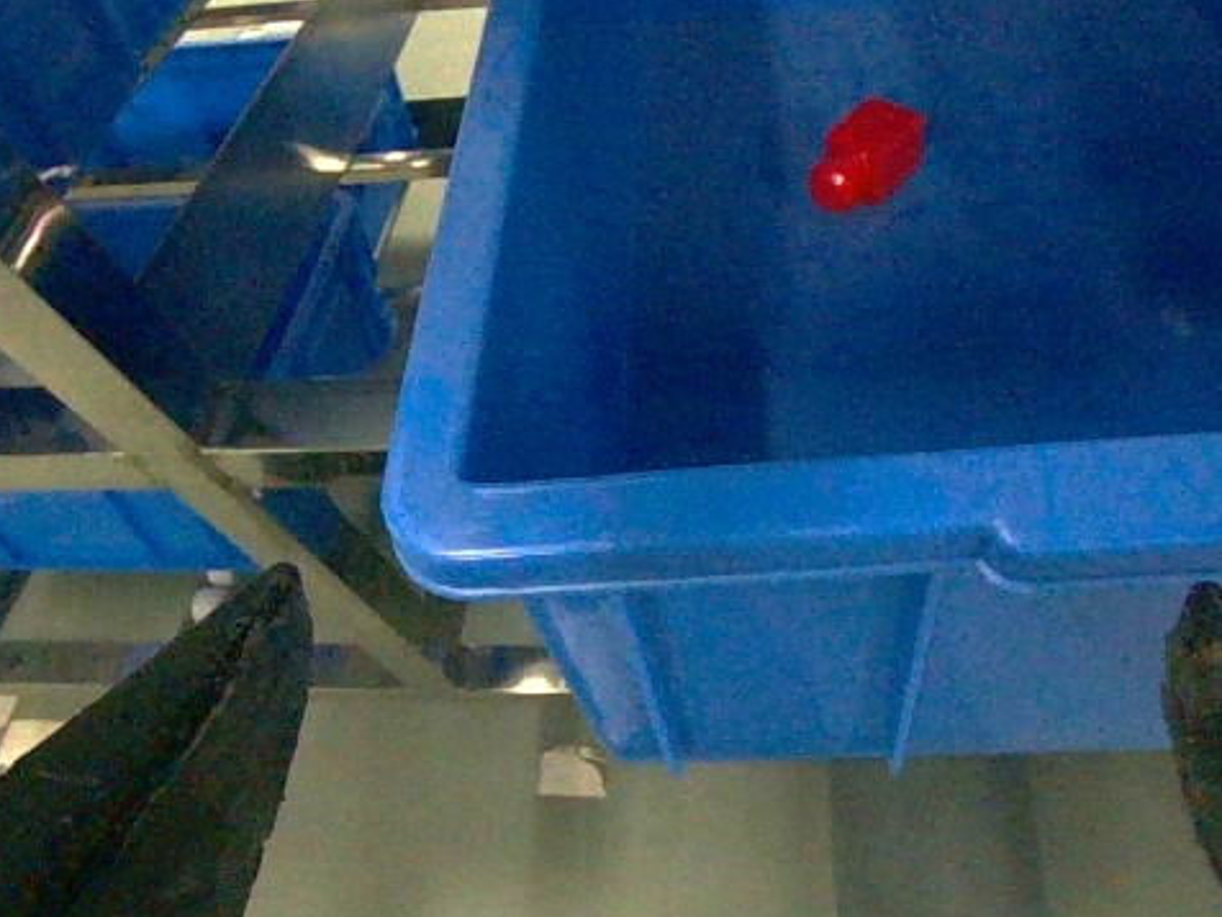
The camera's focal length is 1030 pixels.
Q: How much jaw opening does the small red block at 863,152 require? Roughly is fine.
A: Just about 4 centimetres.
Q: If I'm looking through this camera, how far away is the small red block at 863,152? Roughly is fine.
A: 49 centimetres, roughly.
